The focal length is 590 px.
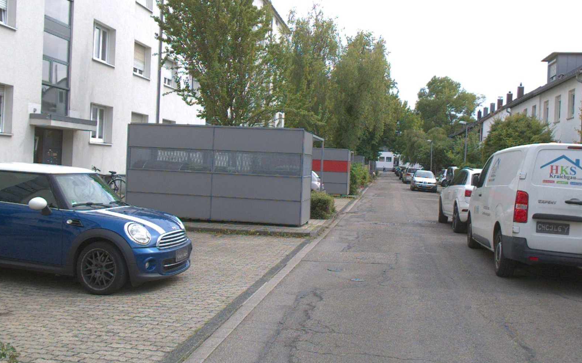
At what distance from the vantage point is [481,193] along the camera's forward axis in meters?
10.6

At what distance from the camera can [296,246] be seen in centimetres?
1128

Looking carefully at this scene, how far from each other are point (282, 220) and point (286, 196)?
1.90 ft

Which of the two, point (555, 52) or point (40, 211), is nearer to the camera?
point (40, 211)

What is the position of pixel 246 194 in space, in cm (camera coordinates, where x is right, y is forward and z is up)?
(-108, 1449, -29)

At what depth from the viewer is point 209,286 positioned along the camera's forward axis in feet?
24.4

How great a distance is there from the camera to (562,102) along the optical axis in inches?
1246

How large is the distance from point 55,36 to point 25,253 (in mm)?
13600

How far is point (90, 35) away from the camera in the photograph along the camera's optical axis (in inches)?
798

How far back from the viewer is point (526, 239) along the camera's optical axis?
7939 mm

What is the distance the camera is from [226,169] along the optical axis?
48.1 ft

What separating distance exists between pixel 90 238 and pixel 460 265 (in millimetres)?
5729

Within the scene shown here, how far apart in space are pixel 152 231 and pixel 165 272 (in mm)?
501

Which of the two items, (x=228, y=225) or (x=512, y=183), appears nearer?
(x=512, y=183)

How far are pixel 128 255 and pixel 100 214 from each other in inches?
23.7

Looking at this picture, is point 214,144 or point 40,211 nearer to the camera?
point 40,211

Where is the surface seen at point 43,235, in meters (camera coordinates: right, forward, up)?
(-2.98, 7.10, -0.62)

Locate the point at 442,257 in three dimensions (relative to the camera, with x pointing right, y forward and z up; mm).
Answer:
(2583, 10179, -1237)

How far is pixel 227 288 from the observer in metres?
7.45

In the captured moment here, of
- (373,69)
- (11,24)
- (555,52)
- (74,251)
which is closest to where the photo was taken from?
(74,251)

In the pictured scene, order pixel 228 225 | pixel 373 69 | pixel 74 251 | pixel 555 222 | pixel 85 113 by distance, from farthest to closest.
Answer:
pixel 373 69 > pixel 85 113 > pixel 228 225 > pixel 555 222 > pixel 74 251

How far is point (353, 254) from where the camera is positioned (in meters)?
10.5

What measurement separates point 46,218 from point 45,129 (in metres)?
13.5
